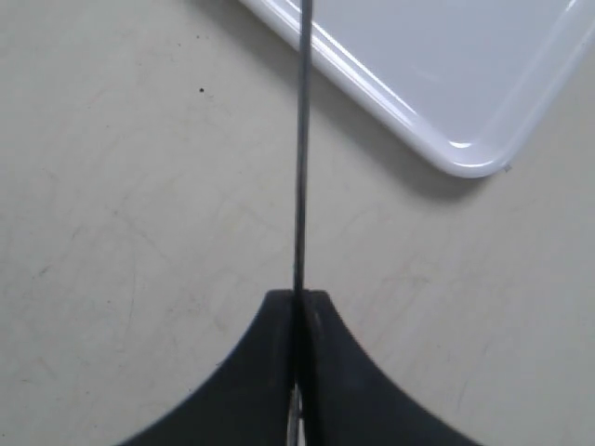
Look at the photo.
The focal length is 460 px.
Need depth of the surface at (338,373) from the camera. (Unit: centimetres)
7.8 centimetres.
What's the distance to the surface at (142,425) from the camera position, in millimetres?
194 millimetres.
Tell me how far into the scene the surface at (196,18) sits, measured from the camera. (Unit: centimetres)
20.7 centimetres.
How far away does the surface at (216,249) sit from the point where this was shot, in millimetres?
203 millimetres.
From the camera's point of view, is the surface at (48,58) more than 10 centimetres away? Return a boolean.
True
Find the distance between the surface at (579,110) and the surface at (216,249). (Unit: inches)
8.0 inches.
